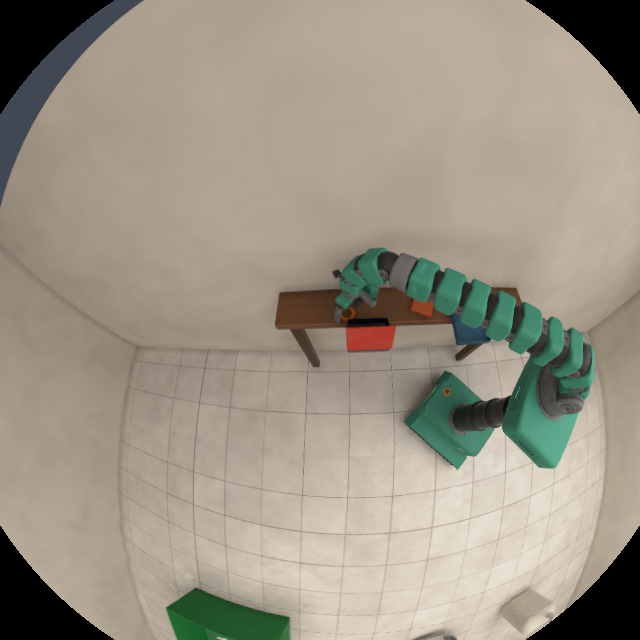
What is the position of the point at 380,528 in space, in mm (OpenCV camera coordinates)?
(403, 1388, 1040)

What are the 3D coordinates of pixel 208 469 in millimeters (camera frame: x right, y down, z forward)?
(-857, 1148, 1354)

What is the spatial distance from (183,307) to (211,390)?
81.1 cm

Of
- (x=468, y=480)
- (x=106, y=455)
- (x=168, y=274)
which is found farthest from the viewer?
(x=106, y=455)

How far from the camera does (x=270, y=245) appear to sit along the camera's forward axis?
0.751 metres

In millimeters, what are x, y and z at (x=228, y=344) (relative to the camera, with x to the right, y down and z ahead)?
(-712, 191, 1681)

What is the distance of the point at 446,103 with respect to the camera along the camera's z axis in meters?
0.285

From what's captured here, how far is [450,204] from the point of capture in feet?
1.781

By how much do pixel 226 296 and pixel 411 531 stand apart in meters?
1.882

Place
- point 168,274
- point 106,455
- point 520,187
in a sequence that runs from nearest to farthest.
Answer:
point 520,187 < point 168,274 < point 106,455

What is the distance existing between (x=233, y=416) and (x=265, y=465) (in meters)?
0.439

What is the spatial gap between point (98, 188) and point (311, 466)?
1.822 m

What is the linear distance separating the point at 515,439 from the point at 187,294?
1.481 metres

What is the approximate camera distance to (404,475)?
1.200m

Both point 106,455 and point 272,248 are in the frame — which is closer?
point 272,248

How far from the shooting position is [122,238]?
2.122ft

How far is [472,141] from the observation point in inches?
13.83

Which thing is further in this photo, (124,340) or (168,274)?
(124,340)

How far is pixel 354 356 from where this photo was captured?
5.362 ft

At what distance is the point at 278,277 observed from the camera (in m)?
0.917

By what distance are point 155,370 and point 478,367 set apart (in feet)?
9.335

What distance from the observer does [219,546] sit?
102.9 cm

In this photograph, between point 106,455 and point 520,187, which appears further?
point 106,455
